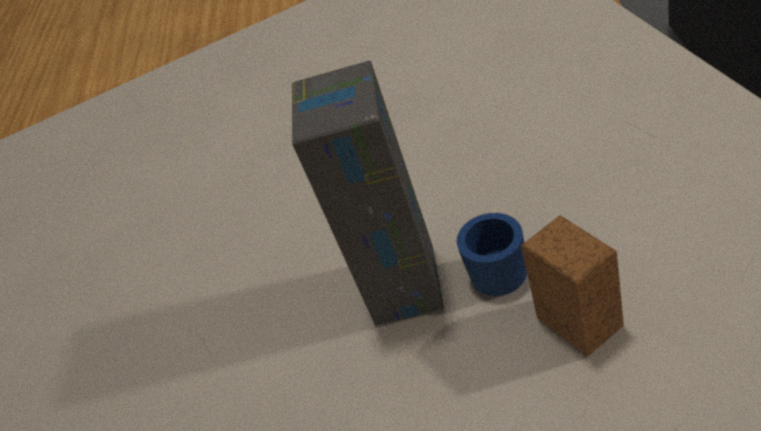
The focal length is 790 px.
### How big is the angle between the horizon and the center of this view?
43 degrees.

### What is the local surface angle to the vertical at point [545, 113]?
90 degrees.

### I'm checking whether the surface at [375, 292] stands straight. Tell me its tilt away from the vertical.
0 degrees.

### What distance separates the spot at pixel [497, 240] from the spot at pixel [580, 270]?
7.9 centimeters.

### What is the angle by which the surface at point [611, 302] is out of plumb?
0 degrees.

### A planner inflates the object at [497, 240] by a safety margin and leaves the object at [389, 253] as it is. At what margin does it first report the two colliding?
1.4 centimeters.

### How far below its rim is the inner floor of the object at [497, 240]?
2.1 centimeters.

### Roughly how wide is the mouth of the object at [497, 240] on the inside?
2.3 centimeters.

